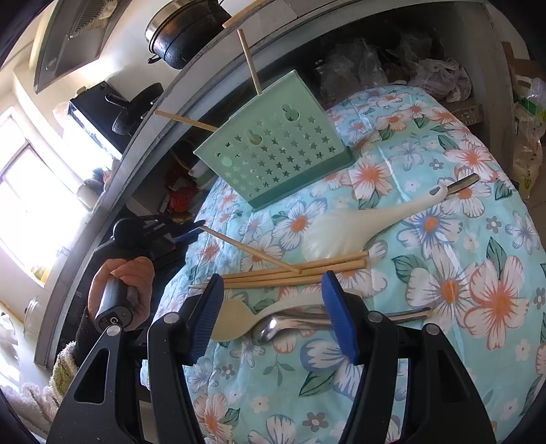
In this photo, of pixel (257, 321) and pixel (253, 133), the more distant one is pixel (253, 133).
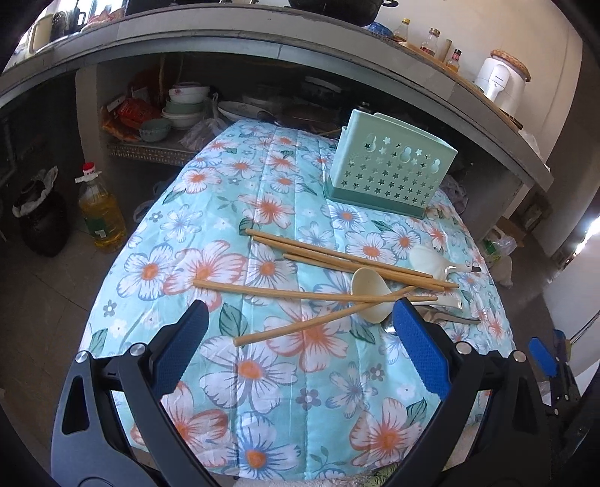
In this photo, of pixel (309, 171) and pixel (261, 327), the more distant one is pixel (309, 171).
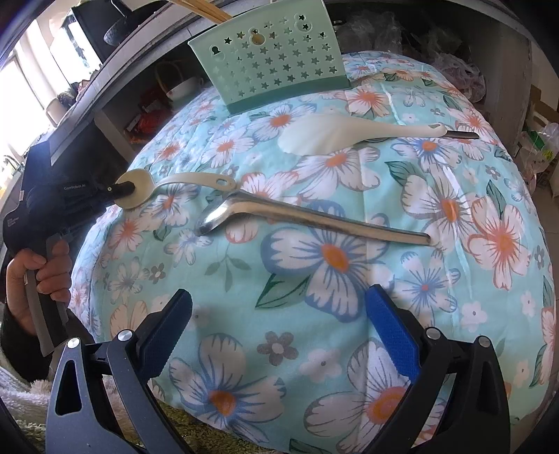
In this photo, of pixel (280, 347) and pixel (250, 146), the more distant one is pixel (250, 146).
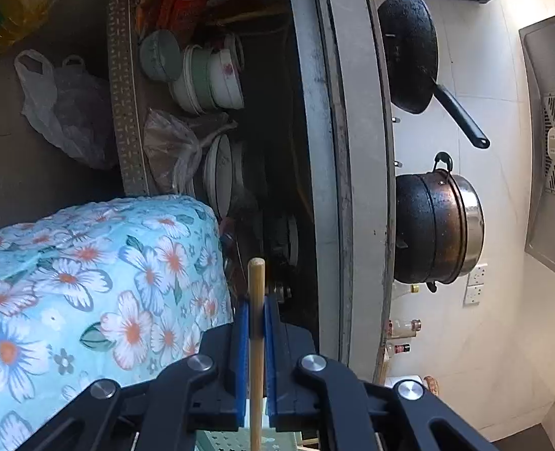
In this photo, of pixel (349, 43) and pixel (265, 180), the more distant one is pixel (265, 180).
